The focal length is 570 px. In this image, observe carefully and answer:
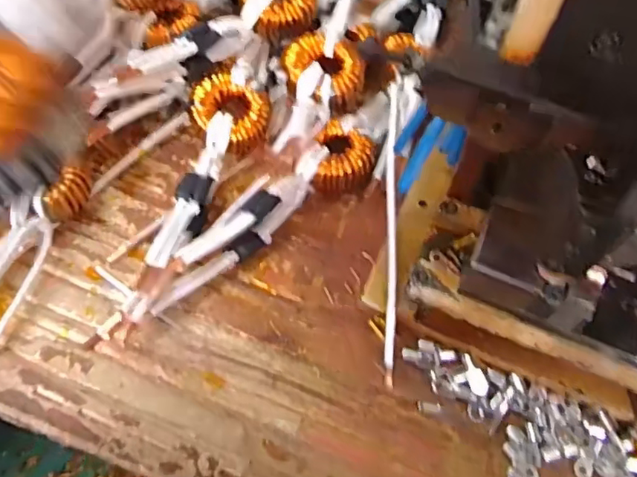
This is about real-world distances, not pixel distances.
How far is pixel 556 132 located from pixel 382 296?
22.1 centimetres

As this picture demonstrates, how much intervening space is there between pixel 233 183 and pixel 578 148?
0.34 m

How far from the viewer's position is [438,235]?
1.563 feet

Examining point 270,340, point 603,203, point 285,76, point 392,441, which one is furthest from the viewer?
point 285,76

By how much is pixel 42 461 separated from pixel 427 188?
0.93 metres

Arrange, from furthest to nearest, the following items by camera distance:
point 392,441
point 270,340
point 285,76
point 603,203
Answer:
1. point 285,76
2. point 270,340
3. point 392,441
4. point 603,203

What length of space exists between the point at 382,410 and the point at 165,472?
0.575 feet

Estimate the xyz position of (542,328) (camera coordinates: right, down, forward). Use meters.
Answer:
(0.162, 0.065, 0.420)

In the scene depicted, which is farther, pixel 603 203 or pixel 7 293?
pixel 7 293

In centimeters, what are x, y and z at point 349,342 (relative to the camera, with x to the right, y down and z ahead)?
(2.7, 9.0, 49.8)

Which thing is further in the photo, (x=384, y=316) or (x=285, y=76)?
(x=285, y=76)

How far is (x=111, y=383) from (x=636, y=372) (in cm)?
39.8

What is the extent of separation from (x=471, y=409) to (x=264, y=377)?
171mm

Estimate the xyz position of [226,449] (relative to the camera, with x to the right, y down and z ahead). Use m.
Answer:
(-0.072, 0.165, 0.446)

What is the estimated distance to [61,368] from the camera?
466 millimetres

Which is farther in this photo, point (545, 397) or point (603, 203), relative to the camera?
point (545, 397)

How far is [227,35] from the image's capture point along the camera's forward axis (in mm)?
579

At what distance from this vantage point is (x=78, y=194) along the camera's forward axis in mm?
519

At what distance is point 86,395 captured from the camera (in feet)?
1.50

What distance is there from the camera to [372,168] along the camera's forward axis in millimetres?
563

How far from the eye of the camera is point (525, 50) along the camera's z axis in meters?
0.26

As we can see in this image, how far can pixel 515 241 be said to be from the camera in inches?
16.03

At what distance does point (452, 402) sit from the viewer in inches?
18.48
